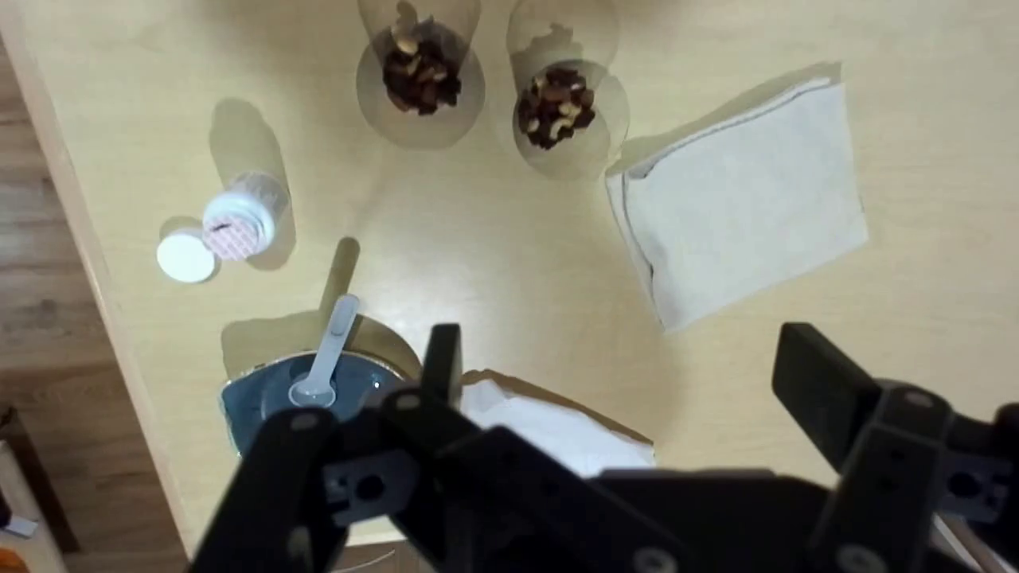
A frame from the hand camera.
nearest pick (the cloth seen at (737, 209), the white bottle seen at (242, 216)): the white bottle
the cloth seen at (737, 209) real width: 0.220 m
